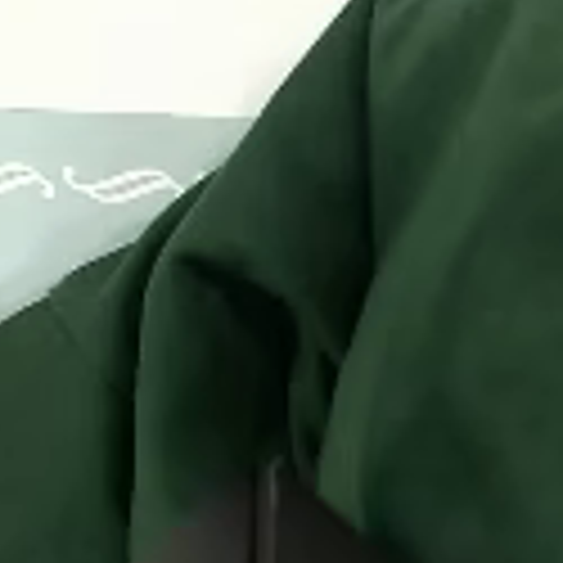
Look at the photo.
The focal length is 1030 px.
I need to know if pixel (56,2) is closer than 20 in to the camera.
Answer:
yes
How far does pixel (267,96) sit from pixel (263,51)?
Answer:
0.5 in
How far into the scene is pixel (114,146), counting from the camera?
Answer:
11.2 in
Any idea how far pixel (168,123) is from pixel (326,2)?
Answer:
2.1 in
depth from camera for pixel (186,29)
Answer:
10.9 in
